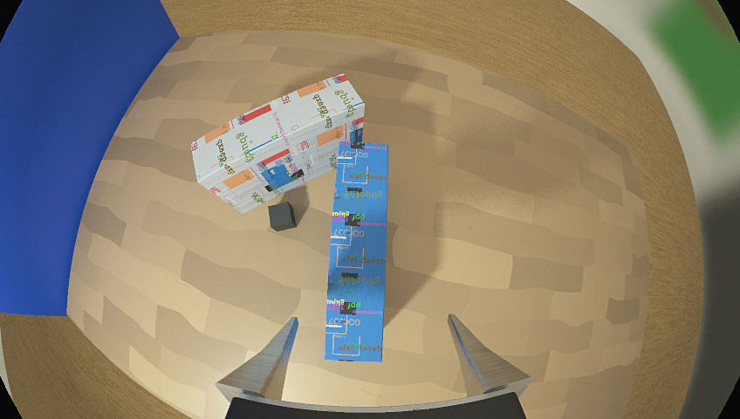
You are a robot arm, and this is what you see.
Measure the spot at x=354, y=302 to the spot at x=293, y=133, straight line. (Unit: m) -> 0.14 m
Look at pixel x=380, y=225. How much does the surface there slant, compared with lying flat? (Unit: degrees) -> 0°
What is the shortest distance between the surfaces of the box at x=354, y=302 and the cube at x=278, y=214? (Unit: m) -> 0.05 m
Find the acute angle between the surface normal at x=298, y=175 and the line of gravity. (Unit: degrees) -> 90°
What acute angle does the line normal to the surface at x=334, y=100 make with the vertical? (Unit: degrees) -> 0°
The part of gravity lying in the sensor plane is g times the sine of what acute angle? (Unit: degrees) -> 17°
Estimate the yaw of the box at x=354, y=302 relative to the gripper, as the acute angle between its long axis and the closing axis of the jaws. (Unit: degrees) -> 87°
